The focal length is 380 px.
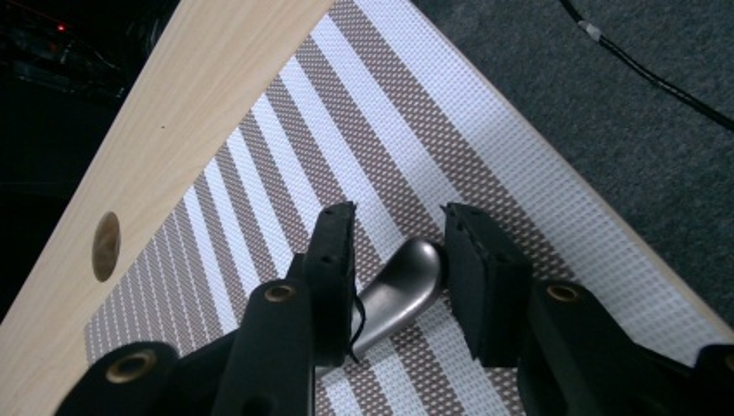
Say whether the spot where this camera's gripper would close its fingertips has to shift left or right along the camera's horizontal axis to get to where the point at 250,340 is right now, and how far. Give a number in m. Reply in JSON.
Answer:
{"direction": "left", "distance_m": 0.027}

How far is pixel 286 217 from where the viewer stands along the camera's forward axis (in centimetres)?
15.7

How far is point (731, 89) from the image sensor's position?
55.3 cm

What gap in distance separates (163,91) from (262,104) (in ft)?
0.353

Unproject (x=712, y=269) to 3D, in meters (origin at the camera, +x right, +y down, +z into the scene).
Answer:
(0.501, 0.090, 0.541)

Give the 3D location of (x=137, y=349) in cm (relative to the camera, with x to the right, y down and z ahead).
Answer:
(-3.6, 2.2, 5.9)

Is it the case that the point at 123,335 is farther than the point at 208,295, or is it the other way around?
the point at 123,335

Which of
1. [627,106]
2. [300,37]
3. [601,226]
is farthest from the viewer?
[627,106]

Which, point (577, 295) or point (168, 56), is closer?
point (577, 295)

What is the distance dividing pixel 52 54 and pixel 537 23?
1.797 metres

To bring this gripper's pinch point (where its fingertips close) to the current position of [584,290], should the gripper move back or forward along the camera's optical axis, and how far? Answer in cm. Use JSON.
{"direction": "back", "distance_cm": 4.5}

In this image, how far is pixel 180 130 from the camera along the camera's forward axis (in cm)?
22.1

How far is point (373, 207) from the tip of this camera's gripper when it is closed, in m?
0.021

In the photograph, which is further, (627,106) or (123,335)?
(627,106)

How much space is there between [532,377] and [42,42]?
2.058 m

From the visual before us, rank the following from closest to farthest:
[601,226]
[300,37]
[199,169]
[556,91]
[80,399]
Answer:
[80,399]
[601,226]
[300,37]
[199,169]
[556,91]

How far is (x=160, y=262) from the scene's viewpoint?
0.709ft

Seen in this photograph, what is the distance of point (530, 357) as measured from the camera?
67 mm

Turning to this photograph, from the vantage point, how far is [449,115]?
0.387 feet

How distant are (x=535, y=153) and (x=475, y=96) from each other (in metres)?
0.026

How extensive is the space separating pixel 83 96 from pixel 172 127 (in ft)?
5.109

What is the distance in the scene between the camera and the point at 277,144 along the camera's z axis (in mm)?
166

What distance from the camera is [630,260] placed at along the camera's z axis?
8.6 cm

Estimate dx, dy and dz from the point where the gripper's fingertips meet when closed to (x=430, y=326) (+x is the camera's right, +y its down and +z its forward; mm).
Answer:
(10, 29, 1)

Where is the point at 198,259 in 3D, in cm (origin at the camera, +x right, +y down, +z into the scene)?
(-8.6, 2.6, 19.2)

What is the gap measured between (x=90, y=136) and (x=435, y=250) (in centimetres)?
178.7

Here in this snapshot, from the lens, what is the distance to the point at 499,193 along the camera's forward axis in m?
0.106
